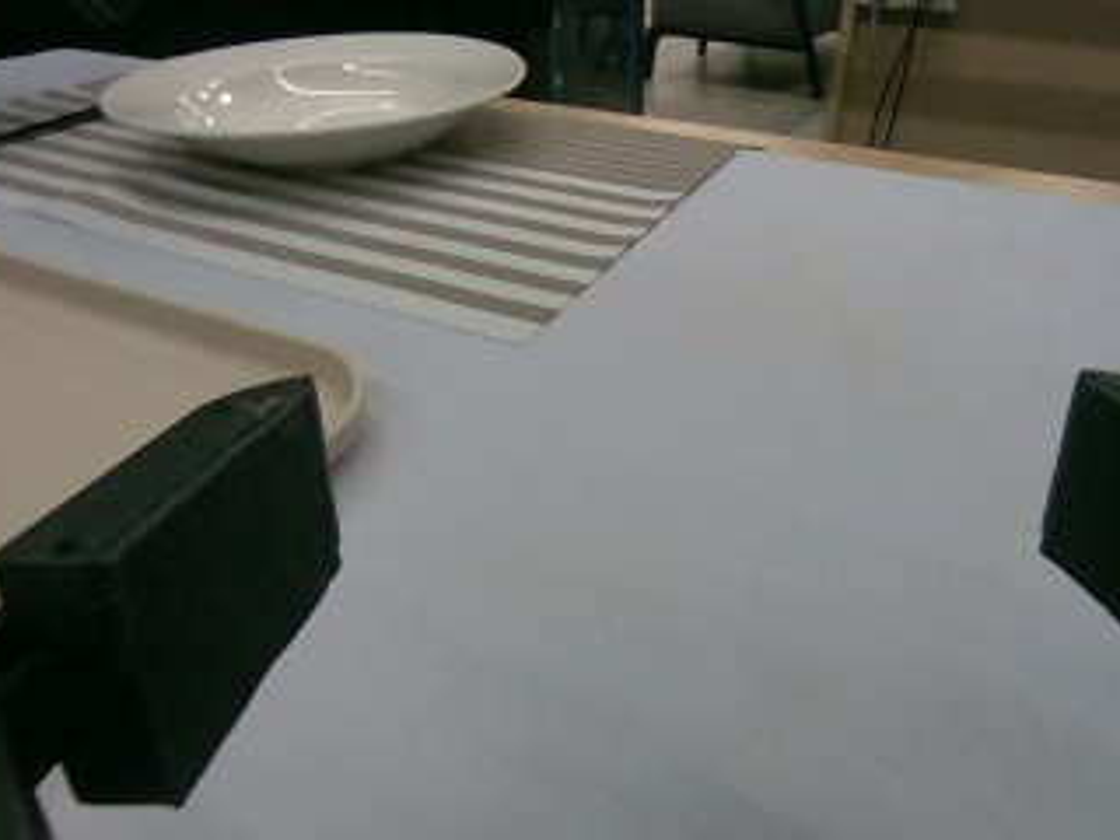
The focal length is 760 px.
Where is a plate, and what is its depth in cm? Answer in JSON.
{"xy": [316, 89], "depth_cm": 46.3}
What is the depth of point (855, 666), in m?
0.156
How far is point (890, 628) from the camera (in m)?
0.163
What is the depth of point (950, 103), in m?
1.333
